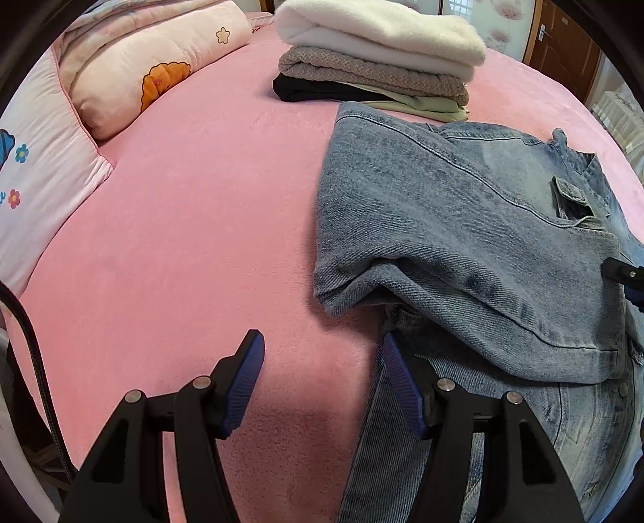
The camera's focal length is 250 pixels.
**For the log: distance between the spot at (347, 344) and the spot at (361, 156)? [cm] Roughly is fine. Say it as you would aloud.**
twelve centimetres

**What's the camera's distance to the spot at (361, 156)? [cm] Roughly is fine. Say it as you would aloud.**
fourteen centimetres

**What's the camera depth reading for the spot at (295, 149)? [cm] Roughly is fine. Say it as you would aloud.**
twenty-two centimetres

